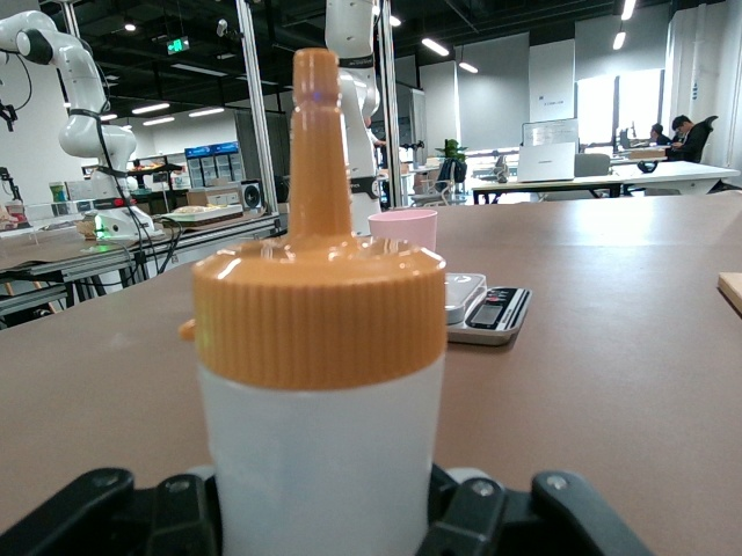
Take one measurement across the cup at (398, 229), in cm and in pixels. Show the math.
Physical size: about 6.9 cm
Endpoints: (370, 229), (436, 229)
Size in pixels = 436 - 370 = 66 px
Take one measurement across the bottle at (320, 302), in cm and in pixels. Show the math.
Physical size: about 4.8 cm
Endpoints: (195, 302), (443, 302)
Size in pixels = 443 - 195 = 248 px
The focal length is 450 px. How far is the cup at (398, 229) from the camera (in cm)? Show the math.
Distance = focal length * physical size / size in pixels = 450 * 6.9 / 66 = 47.0 cm
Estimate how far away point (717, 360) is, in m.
0.364
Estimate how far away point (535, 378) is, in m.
0.361
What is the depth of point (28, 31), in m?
1.406
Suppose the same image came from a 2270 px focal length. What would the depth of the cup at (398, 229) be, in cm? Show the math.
Distance = focal length * physical size / size in pixels = 2270 * 6.9 / 66 = 237.3 cm
